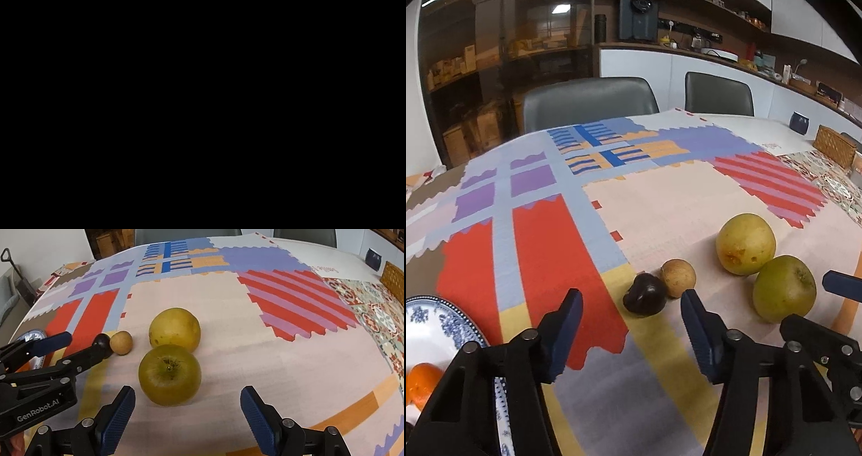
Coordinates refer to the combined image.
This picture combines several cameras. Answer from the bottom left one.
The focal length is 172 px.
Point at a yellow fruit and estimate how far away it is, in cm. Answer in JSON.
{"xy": [174, 329], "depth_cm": 14.6}
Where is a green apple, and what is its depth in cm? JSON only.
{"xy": [170, 374], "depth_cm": 11.6}
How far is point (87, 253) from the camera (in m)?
1.218
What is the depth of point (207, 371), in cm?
16.2
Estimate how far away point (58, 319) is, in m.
0.266
